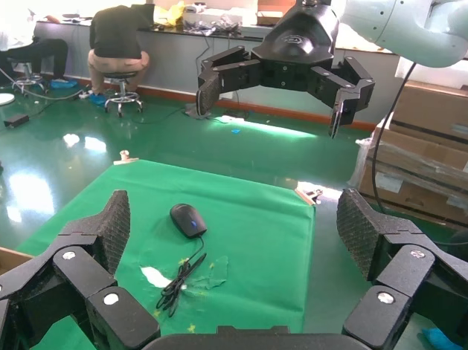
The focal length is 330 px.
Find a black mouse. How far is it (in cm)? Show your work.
Location: (187, 220)
Edge pixels: (178, 227), (198, 212)
Apparent size = √((198 - 178)² + (227 - 212)²) = 25 px
Actual size ≈ 5.9 cm
Depth = focal length × actual size / apparent size = 330 × 5.9 / 25 = 77.9 cm
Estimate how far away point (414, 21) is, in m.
0.418
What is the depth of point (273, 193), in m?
0.881
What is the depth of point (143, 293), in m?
0.600
